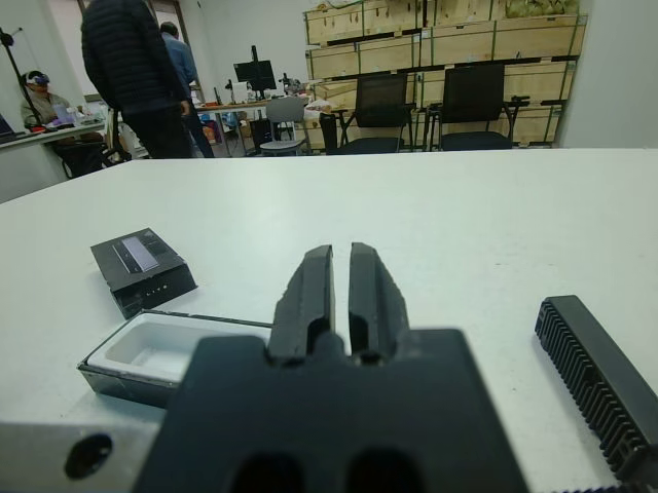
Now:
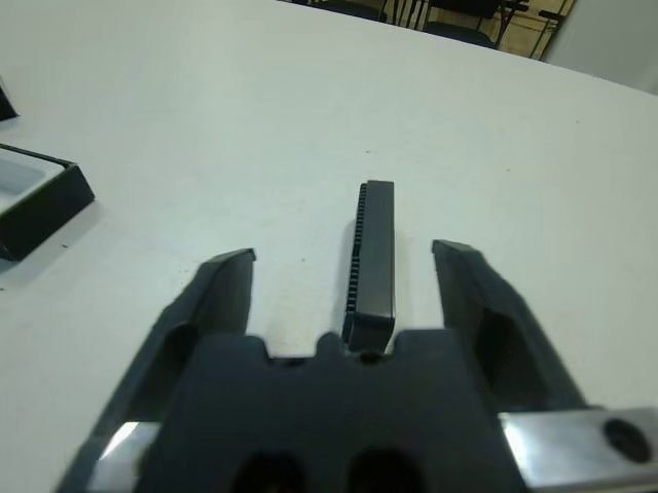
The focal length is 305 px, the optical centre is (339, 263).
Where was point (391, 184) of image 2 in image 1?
[574, 297]
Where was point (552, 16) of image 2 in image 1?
[555, 102]
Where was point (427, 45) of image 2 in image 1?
[481, 160]
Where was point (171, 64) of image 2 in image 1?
[292, 222]
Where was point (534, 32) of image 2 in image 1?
[541, 119]
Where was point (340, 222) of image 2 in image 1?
[519, 339]
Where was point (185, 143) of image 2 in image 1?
[339, 287]
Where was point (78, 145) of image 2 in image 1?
[257, 304]
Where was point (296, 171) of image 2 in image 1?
[445, 295]
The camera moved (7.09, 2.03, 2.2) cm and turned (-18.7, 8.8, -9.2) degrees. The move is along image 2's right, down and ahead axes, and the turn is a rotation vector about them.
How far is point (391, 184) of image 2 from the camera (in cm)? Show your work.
Match in image 1: (574, 297)
Lens distortion: small
Without the rotation = (574, 297) rotated by (18.7, -8.8, 9.2) degrees = (507, 229)
Shift in x = 507 - 391 = 116 px
Pixels from centre = 507 - 339 = 168 px
Depth = (focal length * move right - pixels from centre * move ahead) / shift = (305 * 7.09 - 168 * 2.2) / 116 = (2162.45 - 369.6) / 116 = 1792.85 / 116 = 15.5 cm
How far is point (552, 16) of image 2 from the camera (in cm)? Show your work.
Match in image 1: (555, 102)
Lens distortion: too large to triangulate
Estimated depth ~ 215.8 cm
